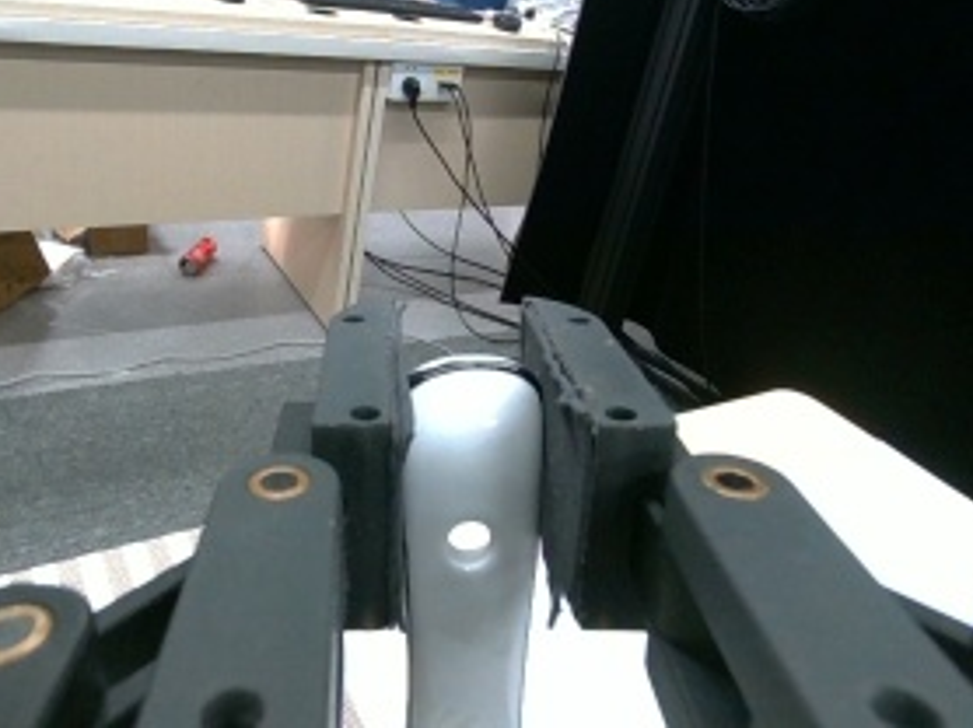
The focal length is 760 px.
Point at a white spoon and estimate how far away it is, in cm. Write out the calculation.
Position in the image: (467, 495)
Endpoints: (407, 549), (537, 549)
Apparent size = 537 − 407 = 130 px
Real size ≈ 1.4 cm
Depth = focal length × real size / apparent size = 760 × 1.4 / 130 = 8.2 cm
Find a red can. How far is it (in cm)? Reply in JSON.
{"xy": [201, 253], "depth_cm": 210.6}
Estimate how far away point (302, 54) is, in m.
1.48
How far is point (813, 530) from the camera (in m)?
0.06
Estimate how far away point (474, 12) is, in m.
1.84
